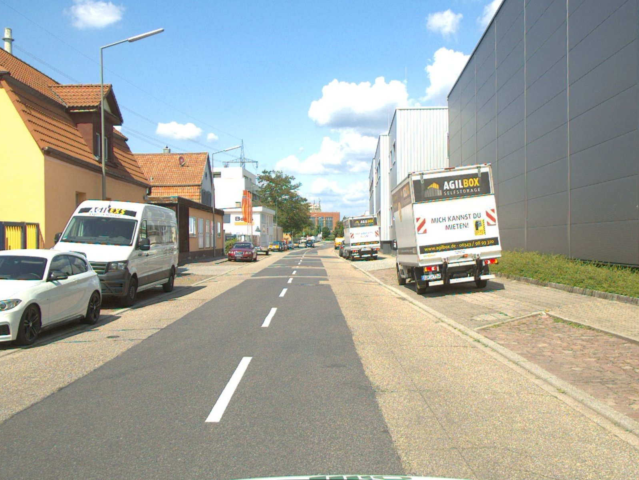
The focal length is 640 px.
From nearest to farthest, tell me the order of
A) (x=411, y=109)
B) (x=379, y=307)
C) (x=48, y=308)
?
(x=48, y=308) < (x=379, y=307) < (x=411, y=109)

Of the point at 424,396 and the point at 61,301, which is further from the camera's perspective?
the point at 61,301

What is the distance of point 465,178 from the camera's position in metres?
17.4

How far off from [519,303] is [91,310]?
901 cm

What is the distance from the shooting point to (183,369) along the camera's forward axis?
7.79 m

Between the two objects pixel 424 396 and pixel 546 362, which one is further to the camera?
pixel 546 362

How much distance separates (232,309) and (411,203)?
19.1 ft

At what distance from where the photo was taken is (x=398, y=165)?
50.1m

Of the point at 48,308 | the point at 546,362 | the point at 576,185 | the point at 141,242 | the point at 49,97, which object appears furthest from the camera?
the point at 49,97

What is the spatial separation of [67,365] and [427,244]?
36.0 ft

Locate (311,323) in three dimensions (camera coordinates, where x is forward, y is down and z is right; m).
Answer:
(11.95, 1.47, -0.14)

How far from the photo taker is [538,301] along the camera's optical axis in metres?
14.2

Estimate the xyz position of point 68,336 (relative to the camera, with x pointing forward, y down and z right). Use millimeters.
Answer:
(11463, 1618, -4443)

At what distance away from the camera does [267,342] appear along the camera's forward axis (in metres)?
9.81

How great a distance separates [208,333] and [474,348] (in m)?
4.35

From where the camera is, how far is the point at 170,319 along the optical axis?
43.2 ft

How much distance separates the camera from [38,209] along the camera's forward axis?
19.8 metres

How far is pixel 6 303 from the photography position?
9552 mm

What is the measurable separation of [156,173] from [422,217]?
2114 inches

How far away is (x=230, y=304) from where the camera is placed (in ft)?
51.2

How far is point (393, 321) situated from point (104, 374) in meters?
6.46

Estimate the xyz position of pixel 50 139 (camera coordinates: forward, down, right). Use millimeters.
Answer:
(20915, -3103, -8680)

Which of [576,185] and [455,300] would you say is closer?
[455,300]
